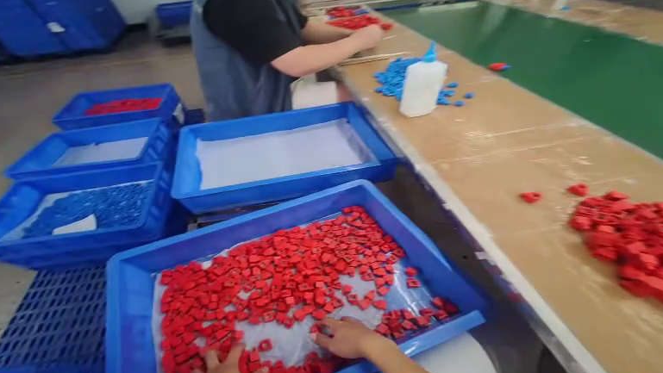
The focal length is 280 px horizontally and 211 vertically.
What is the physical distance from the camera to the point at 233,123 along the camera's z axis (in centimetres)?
95.6

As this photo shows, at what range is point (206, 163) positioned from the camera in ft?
3.242

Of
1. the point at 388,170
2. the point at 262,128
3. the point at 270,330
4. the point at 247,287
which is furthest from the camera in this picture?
the point at 262,128

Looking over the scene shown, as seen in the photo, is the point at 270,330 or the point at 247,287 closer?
the point at 270,330

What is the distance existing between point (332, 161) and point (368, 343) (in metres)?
0.712

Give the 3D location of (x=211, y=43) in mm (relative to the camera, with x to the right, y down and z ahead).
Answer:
(-378, -595, 851)

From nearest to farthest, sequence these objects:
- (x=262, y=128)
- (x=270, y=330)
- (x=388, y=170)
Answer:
(x=270, y=330), (x=388, y=170), (x=262, y=128)

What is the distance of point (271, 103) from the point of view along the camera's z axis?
100.4 cm

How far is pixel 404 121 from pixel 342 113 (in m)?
0.352

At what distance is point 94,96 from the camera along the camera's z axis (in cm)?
174.9

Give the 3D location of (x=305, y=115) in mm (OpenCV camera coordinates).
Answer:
(-95, -332, 973)

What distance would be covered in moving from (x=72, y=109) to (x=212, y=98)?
4.506 feet

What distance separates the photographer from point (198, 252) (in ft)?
2.134

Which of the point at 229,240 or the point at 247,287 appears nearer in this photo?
the point at 247,287

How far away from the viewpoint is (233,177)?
1.002 metres

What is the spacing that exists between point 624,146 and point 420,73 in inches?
17.92

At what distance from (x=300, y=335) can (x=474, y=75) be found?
101.4cm

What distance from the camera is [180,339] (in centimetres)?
51.4

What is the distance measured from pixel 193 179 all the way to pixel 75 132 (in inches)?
52.99

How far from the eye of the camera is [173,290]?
58.5 centimetres

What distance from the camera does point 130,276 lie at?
1.840 ft

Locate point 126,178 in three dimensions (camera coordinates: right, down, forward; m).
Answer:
(-0.994, -0.055, 1.262)

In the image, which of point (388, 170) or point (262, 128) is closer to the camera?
point (388, 170)
